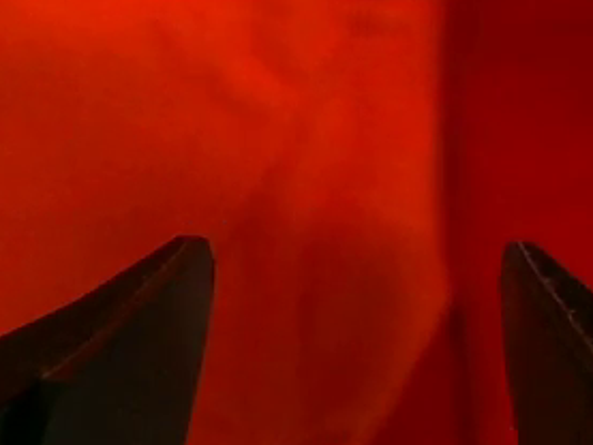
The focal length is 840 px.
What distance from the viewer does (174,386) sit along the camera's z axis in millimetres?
131

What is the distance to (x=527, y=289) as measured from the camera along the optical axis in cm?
12.3

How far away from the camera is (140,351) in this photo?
4.51 inches

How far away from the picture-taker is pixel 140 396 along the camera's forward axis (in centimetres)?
11.5
